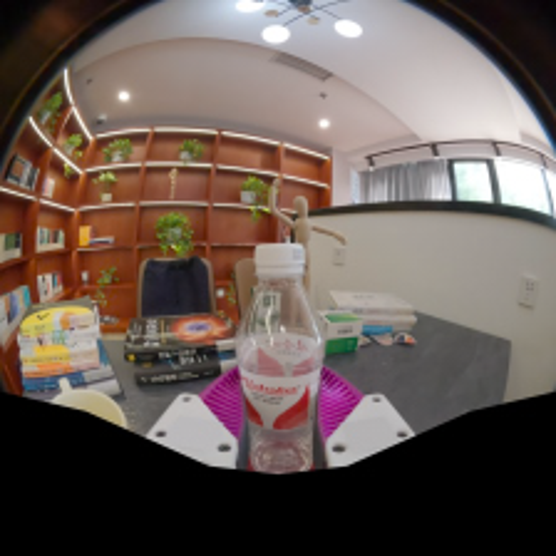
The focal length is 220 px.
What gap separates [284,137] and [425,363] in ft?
9.319

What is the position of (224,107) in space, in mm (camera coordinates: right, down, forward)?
(-557, -1736, 1656)

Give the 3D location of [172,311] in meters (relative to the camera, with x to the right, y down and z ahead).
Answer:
(-0.463, 0.149, 0.858)

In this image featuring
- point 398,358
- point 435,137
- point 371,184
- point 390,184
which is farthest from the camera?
point 371,184

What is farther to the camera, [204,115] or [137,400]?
[204,115]

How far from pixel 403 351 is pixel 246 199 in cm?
211.8

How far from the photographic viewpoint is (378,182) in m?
2.690

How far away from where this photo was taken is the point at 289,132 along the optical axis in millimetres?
2255

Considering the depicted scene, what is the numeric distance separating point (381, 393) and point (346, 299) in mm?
312

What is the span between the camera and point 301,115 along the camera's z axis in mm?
1845

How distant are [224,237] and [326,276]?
1.502 metres

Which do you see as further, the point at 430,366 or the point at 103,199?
the point at 103,199

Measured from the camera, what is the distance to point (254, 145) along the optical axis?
7.523ft

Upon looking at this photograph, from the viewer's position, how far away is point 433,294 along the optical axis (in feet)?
2.129

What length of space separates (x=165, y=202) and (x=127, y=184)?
22.11 inches

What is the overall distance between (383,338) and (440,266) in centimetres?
39.1

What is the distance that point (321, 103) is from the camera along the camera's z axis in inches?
62.07

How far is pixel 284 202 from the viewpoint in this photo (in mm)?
2599

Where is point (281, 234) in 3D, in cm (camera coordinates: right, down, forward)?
(3.2, -50.2, 251.9)

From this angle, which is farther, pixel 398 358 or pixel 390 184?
pixel 390 184

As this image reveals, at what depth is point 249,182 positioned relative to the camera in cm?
211.9

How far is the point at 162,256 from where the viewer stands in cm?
208.2

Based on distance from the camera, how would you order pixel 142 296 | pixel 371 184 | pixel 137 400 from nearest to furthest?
1. pixel 137 400
2. pixel 142 296
3. pixel 371 184
